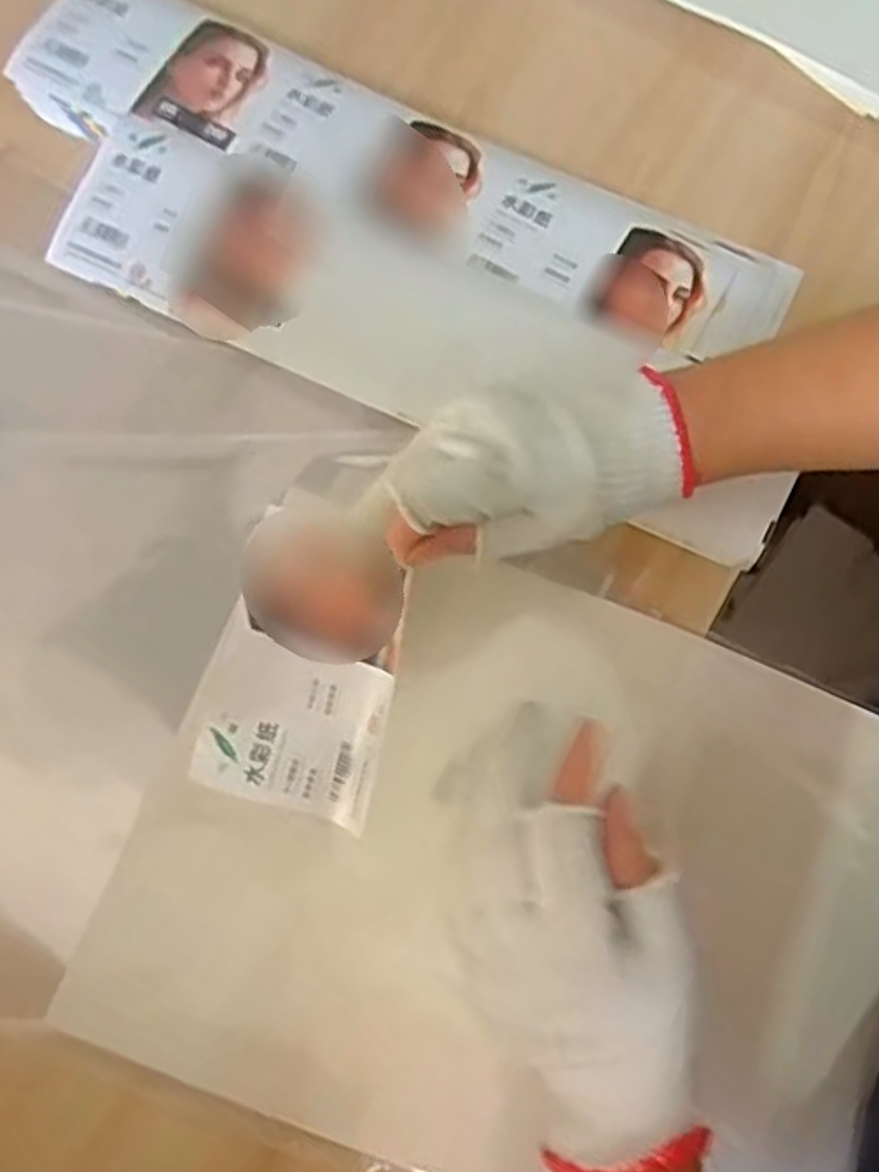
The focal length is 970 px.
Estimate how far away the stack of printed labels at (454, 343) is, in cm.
49.5
